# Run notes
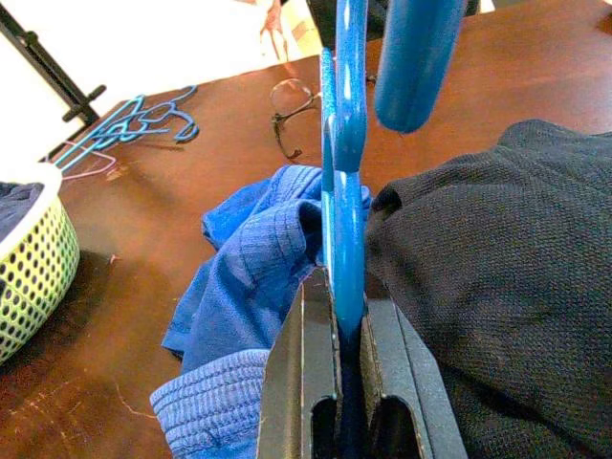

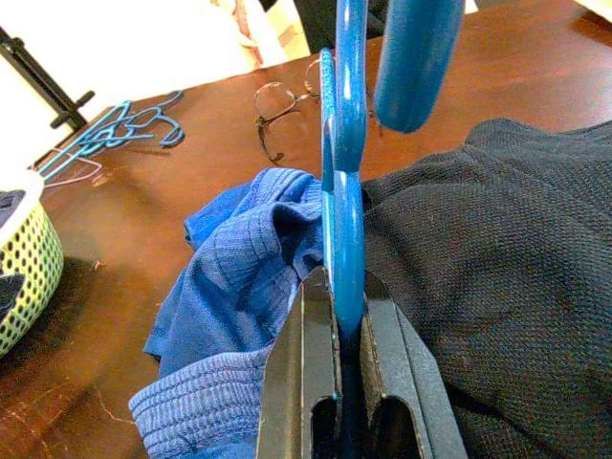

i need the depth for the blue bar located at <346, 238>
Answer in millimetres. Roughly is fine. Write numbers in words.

Eighty-one millimetres

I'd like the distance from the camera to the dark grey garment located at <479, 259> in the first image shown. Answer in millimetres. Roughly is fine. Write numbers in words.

One hundred seventeen millimetres

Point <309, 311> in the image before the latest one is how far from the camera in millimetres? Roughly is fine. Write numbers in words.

Eighty-four millimetres

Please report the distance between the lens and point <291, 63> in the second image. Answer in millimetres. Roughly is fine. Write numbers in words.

Six hundred forty-six millimetres

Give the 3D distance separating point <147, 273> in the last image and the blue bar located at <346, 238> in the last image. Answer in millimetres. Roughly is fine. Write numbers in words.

Three hundred forty-nine millimetres

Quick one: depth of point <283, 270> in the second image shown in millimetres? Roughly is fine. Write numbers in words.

One hundred ninety-nine millimetres

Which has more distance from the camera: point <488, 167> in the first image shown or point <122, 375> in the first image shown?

Point <122, 375> in the first image shown

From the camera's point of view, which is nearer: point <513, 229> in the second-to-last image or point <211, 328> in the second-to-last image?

Point <513, 229> in the second-to-last image

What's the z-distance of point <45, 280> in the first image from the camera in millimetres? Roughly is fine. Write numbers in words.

Three hundred seventy-five millimetres

